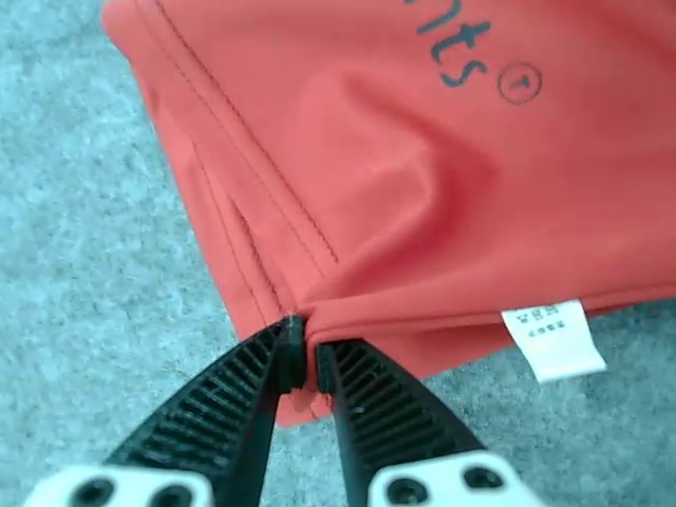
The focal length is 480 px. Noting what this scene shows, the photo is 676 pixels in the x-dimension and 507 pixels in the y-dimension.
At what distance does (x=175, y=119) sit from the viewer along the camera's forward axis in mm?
152

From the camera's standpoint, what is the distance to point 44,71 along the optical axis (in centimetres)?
17.0

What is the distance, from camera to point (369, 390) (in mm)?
98

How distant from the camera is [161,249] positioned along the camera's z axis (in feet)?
0.550

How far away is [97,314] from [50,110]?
7.4cm

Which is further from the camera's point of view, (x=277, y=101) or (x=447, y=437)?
(x=277, y=101)

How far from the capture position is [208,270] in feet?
0.541

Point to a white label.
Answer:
(549, 338)

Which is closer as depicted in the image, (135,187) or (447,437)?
(447,437)

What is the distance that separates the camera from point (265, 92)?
0.477 feet

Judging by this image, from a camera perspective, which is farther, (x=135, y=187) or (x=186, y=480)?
(x=135, y=187)

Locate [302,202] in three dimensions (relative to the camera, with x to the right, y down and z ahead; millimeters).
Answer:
(-7, -14, 147)

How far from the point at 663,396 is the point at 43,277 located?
0.209 metres

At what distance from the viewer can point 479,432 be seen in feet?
0.502

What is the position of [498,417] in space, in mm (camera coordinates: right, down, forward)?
(54, 53, 151)

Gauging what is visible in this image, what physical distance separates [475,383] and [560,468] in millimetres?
36

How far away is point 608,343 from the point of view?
143mm

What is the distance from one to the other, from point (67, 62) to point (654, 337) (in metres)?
0.209
